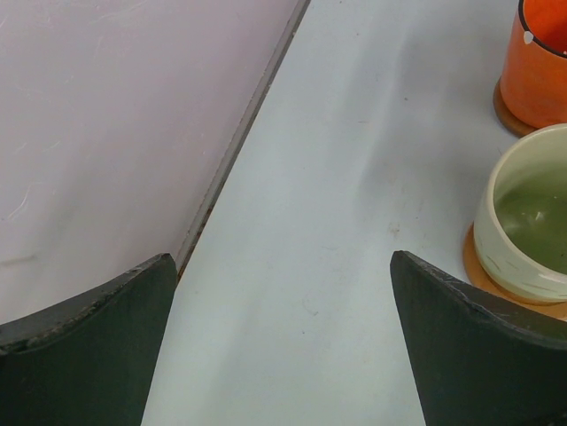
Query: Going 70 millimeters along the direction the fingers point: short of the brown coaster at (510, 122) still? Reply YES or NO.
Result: YES
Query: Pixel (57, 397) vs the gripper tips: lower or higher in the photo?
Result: lower
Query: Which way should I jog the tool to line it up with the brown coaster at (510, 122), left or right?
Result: right
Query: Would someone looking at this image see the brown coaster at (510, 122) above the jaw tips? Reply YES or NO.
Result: YES
